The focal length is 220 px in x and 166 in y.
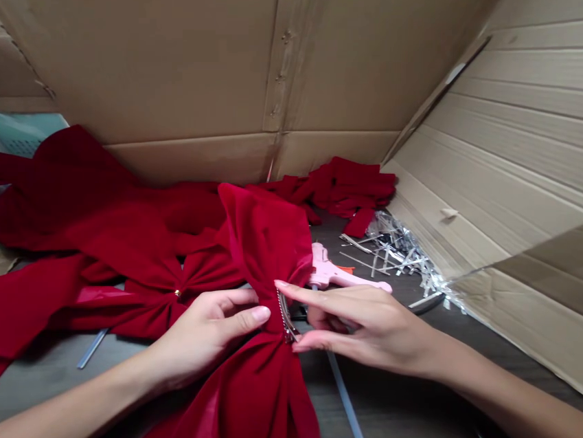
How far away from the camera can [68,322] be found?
0.188m

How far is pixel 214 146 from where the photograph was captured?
39.3 centimetres

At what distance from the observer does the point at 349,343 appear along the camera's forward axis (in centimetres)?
18.3

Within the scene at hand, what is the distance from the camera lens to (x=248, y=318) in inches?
7.44

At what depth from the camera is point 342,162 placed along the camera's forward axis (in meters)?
0.522

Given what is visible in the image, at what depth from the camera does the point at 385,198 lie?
0.507 metres

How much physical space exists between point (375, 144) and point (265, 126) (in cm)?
24.7

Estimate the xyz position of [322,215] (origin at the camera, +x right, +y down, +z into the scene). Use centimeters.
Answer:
(6.1, -1.1, 51.0)

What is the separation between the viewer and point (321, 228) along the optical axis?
1.514 feet

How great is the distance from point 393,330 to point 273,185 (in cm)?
41.6

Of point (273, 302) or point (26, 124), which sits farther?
point (26, 124)

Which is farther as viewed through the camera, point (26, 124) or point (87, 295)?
point (26, 124)

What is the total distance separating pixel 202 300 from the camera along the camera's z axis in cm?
18.9

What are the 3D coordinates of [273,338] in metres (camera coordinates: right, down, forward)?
(-0.015, 0.134, 0.186)

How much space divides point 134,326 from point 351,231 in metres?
0.397

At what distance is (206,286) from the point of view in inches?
10.53

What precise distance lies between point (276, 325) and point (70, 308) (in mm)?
223

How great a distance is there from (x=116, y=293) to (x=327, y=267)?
281mm

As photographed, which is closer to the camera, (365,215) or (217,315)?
(217,315)

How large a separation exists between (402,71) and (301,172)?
0.851 ft

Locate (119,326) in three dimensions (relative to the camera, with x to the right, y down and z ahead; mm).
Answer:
(-188, 160, 203)
